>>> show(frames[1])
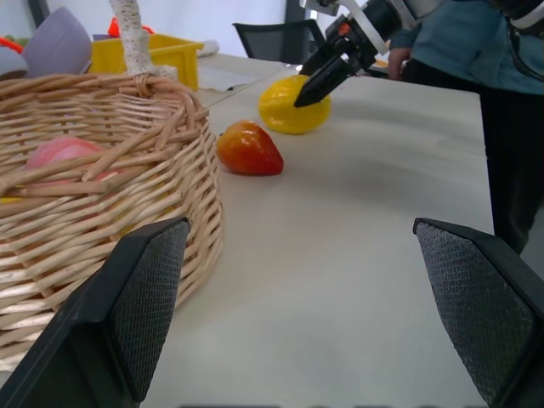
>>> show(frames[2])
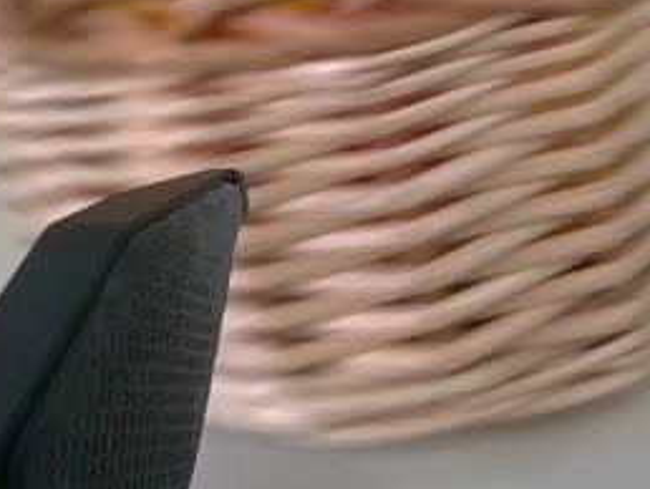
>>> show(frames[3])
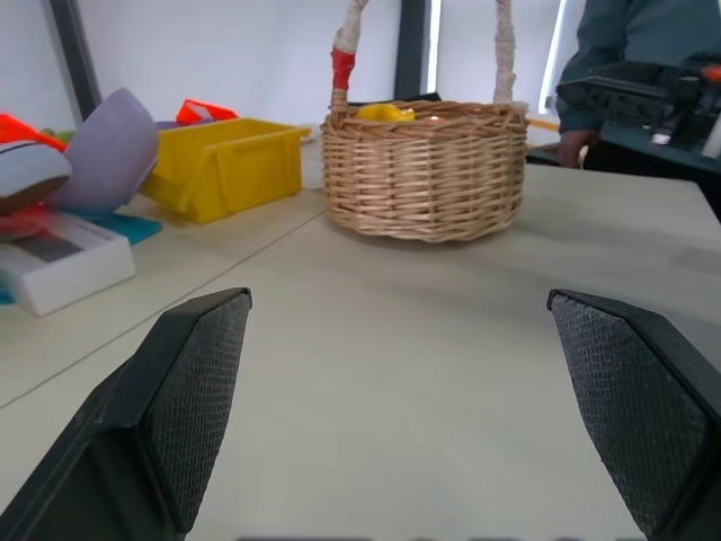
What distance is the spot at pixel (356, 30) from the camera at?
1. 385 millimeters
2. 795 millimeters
1
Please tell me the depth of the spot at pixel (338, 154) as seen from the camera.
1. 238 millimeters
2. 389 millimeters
2
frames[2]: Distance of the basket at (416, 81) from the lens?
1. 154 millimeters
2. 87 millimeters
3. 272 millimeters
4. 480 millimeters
1
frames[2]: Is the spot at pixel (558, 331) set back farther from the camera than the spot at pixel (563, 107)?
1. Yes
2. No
1
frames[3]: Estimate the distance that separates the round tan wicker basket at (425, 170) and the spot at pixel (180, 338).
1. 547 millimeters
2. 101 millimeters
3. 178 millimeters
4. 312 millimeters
4
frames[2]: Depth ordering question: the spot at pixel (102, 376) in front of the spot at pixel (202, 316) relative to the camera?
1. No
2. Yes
2
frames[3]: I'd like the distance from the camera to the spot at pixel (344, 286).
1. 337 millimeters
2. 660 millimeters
1
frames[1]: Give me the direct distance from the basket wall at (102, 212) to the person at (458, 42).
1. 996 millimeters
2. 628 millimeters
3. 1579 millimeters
1
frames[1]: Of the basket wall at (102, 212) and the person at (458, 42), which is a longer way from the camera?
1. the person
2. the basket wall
1
